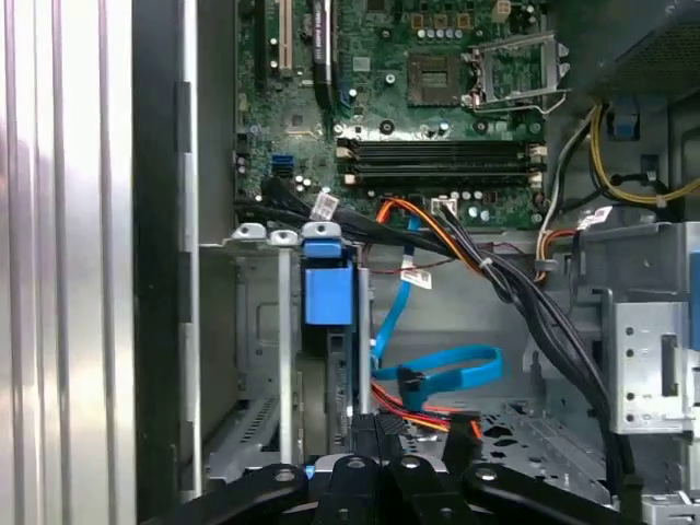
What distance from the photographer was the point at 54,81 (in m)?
0.365

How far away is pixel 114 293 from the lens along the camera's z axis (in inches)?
14.36

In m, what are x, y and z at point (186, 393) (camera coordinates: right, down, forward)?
(-0.072, 0.056, 0.193)

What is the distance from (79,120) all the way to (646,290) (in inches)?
16.98

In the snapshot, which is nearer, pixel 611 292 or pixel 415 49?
pixel 611 292

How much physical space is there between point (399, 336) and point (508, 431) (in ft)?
0.350

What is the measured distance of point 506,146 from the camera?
1.106 ft

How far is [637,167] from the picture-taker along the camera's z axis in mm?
352

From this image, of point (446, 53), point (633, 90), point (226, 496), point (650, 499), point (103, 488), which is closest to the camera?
point (226, 496)

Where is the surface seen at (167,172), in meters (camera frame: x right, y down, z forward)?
(-0.078, -0.041, 0.188)

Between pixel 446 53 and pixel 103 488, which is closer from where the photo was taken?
pixel 446 53

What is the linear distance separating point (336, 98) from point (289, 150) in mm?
54

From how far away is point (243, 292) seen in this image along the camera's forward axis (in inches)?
14.08

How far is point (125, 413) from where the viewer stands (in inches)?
14.37

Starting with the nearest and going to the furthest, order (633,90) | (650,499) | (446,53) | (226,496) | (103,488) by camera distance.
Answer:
(226,496) → (650,499) → (633,90) → (446,53) → (103,488)

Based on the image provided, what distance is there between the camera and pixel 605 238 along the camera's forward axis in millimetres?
255

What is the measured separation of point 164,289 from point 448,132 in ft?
0.826

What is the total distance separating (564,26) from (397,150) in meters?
0.153

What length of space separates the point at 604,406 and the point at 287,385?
0.545 feet

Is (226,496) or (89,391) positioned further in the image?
(89,391)

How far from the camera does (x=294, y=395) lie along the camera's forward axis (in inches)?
8.21

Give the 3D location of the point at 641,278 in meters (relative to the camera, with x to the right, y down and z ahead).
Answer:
(0.156, 0.006, 0.229)

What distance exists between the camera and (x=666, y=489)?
21.1cm
